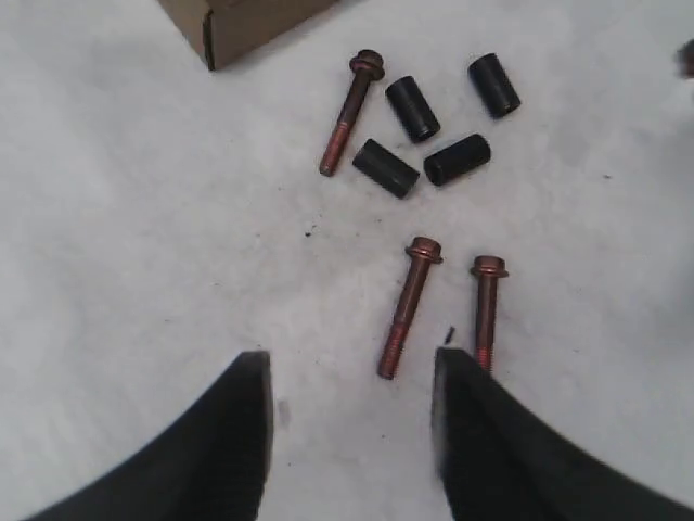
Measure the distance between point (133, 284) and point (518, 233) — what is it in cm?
18.9

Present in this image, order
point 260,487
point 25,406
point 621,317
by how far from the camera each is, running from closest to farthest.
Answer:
1. point 260,487
2. point 25,406
3. point 621,317

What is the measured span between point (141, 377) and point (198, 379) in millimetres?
24

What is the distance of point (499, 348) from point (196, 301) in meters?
0.147

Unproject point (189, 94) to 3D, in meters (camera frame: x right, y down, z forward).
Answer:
(-0.077, -0.069, 0.260)

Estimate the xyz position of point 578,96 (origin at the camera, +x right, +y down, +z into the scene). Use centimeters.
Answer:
(12.7, -7.8, 29.7)

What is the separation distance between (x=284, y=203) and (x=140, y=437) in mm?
120

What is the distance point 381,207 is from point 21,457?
0.189 meters

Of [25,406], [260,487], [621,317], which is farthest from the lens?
[621,317]

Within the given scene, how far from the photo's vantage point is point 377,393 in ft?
0.823

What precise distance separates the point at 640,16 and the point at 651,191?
0.344 feet

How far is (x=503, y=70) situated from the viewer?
29.1 centimetres

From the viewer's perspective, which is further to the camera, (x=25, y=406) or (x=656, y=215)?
(x=656, y=215)

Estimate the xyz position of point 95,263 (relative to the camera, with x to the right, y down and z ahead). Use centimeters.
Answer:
(-11.2, 1.1, 23.9)

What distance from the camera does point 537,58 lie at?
29.7cm

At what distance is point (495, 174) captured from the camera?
28.1 cm

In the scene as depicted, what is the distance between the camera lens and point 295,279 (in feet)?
0.831

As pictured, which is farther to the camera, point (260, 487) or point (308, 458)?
point (308, 458)

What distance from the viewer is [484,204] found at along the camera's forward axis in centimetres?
27.6

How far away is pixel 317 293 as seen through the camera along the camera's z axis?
254 millimetres

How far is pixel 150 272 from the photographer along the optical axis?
0.795 ft

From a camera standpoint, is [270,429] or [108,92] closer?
[270,429]

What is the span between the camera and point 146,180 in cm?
24.9
